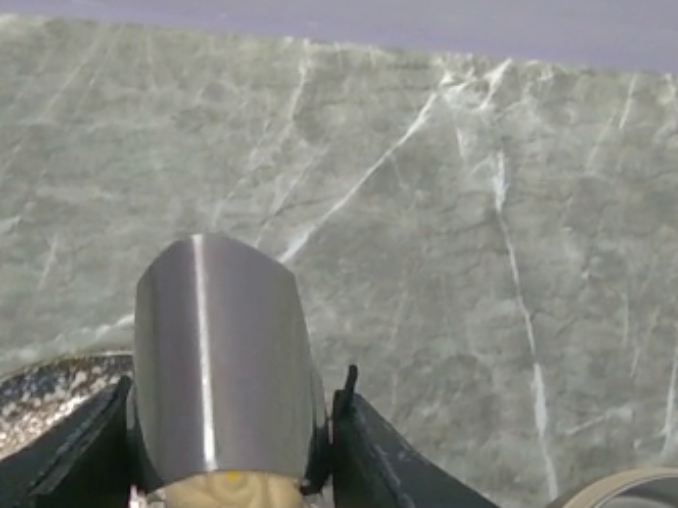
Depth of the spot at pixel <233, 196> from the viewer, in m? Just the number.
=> 0.394
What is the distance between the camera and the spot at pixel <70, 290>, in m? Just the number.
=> 0.367
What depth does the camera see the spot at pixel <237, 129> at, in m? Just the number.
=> 0.407
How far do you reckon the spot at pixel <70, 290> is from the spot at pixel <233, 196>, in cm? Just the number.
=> 9.1
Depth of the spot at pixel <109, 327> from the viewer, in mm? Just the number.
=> 363
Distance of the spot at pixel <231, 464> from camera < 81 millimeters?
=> No.
